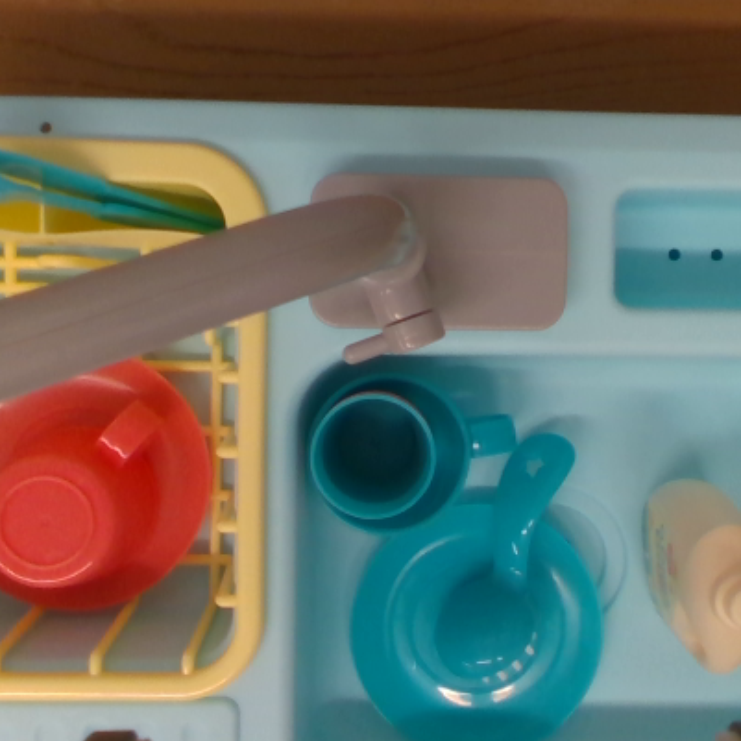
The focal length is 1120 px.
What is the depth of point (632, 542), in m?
0.45
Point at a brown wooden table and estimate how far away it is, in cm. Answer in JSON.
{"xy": [431, 4], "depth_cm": 47.2}
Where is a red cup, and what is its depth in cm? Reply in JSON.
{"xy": [71, 485], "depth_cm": 37.9}
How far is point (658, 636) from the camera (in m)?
0.45
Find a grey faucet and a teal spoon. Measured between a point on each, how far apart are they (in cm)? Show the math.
Grey faucet: pixel (172, 300), depth ≈ 22.9 cm
Teal spoon: pixel (509, 540), depth ≈ 42.1 cm
Offset in the image plane ≈ 11.2 cm
Depth offset = 42.1 - 22.9 = 19.2 cm
Total distance = √(offset in the image plane² + depth offset²) = √(11.2² + 19.2²) = 22.2 cm
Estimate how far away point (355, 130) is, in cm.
37.4
